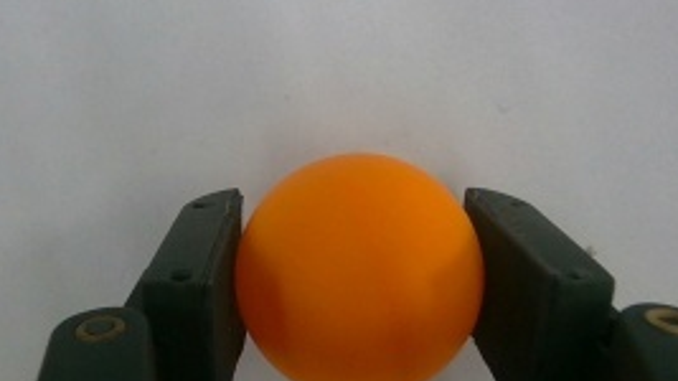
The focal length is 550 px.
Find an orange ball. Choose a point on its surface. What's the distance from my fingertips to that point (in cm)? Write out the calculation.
Where the fingertips would meet: at (357, 288), depth ~ 11.2 cm
Orange ball: at (356, 255), depth ~ 8.4 cm
Ahead = object depth - fingertip depth = 8.4 - 11.2 = -2.8 cm
Right of the fingertips ~ -0.2 cm
Down from the fingertips ~ -0.7 cm
Straight-line distance = sqrt(ahead**2 + right**2 + down**2) = sqrt((-2.8)**2 + (-0.2)**2 + (-0.7)**2) = 2.9 cm
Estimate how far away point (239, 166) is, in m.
0.112
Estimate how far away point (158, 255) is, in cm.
8.1
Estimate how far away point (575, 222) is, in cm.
11.2
